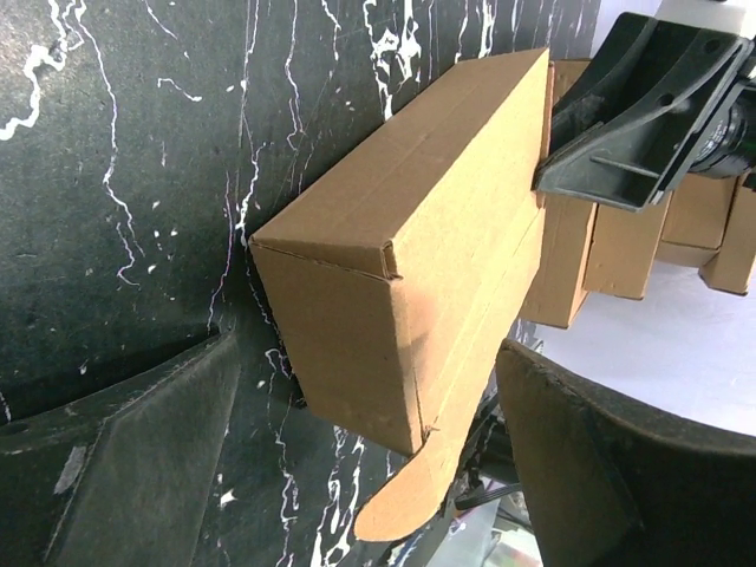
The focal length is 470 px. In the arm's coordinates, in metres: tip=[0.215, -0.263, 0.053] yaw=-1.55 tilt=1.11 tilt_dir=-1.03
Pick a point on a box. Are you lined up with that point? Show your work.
Box: at (402, 272)
Going straight down, the gripper lands at: (363, 345)
Error right in the picture: about -0.006 m (as if seen from straight overhead; perspective puts the point's pixel right of the landing spot)
Error up in the picture: about 0.031 m
Picture right, in the arm's axes = (cos(yaw), sin(yaw)) = (cos(-1.55), sin(-1.55)) = (0.021, -1.000)
Picture up, in the arm's axes = (-sin(yaw), cos(yaw)) = (1.000, 0.021)
Move = error right * picture right + error up * picture up = -0.006 * (0.021, -1.000) + 0.031 * (1.000, 0.021) = (0.031, 0.007) m
Target = tip + move = (0.215, -0.263) + (0.031, 0.007) = (0.246, -0.256) m
Distance to move = sqrt(0.031^2 + 0.007^2) = 0.032 m
Lined up (within 0.02 m)? 0.032 >= 0.02, so no
